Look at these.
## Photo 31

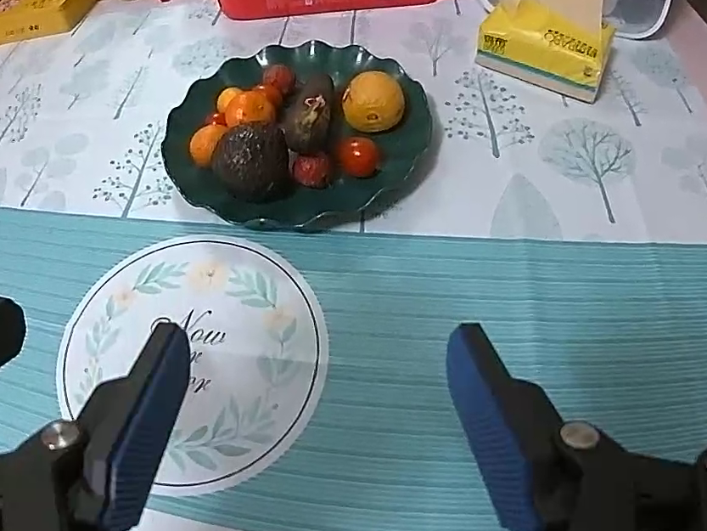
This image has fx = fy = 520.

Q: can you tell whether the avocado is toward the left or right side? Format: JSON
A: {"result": "left"}
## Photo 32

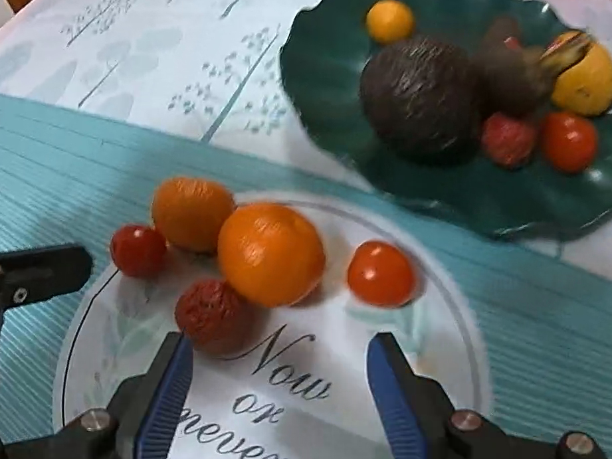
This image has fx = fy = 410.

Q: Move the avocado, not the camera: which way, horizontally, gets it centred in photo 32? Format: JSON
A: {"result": "left"}
